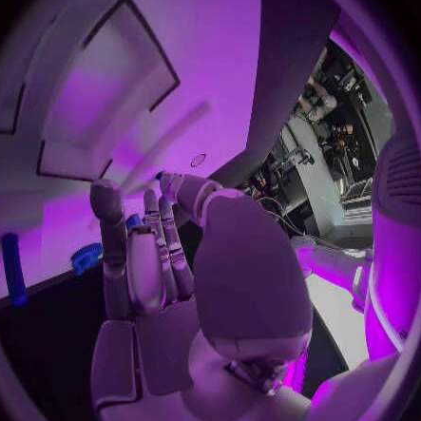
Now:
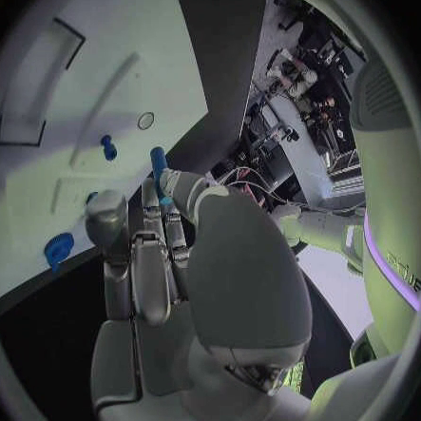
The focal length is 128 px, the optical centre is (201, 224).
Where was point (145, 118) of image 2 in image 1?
[198, 158]
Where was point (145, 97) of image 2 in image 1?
[203, 140]
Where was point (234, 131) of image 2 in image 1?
[259, 160]
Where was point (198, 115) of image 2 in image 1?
[236, 151]
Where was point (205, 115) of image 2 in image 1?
[242, 151]
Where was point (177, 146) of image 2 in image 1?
[211, 176]
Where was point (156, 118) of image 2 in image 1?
[206, 158]
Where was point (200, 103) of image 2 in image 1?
[241, 143]
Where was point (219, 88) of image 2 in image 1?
[259, 131]
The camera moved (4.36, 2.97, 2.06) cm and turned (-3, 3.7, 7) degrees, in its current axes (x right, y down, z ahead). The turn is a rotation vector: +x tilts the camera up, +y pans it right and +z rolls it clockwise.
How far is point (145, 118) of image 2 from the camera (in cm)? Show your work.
Same point in image 1: (198, 158)
Lens distortion: too large to triangulate
Depth ≈ 12.6 cm
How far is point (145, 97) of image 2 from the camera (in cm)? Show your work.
Same point in image 1: (203, 140)
Lens distortion: too large to triangulate
Depth ≈ 10.3 cm
